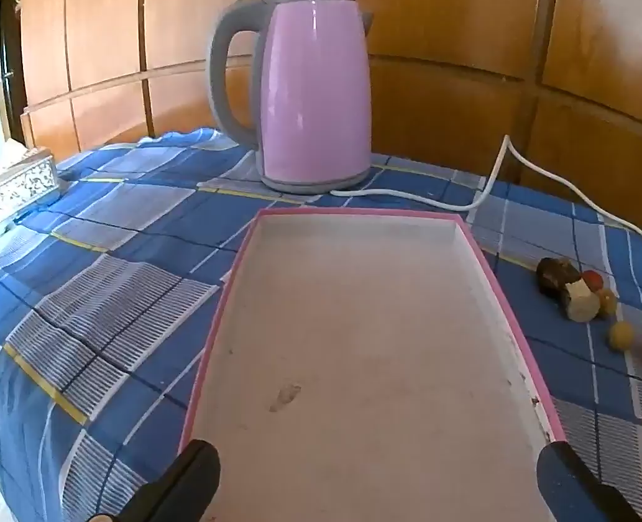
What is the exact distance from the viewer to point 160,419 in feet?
0.65

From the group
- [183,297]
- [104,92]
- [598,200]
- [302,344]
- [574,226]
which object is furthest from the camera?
[104,92]

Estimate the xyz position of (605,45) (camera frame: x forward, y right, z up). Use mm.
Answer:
(343, 351, 314)

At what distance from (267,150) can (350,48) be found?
0.15 metres

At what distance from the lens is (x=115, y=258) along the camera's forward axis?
0.36 m

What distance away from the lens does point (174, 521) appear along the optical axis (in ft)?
0.23

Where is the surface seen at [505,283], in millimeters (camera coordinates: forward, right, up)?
(306, 160, -16)

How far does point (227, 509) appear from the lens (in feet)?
0.50

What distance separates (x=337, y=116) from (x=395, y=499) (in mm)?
377

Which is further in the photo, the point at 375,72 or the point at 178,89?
the point at 178,89

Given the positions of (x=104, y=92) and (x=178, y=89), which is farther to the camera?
(x=104, y=92)

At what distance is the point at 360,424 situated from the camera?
0.628 ft

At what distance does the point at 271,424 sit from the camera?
19.4 centimetres

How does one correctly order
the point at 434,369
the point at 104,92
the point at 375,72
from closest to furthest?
the point at 434,369, the point at 375,72, the point at 104,92

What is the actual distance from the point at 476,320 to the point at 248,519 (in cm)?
20.1

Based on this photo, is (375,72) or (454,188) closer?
(454,188)

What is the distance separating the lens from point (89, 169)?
668mm

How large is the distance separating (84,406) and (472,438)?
24.4cm

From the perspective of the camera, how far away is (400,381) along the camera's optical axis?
0.704 feet

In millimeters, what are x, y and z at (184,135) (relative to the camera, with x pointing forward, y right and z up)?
(737, -288, 269)

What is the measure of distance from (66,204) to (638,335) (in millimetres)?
779

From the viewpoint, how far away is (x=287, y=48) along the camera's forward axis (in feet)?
1.21

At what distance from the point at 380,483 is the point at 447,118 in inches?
19.74
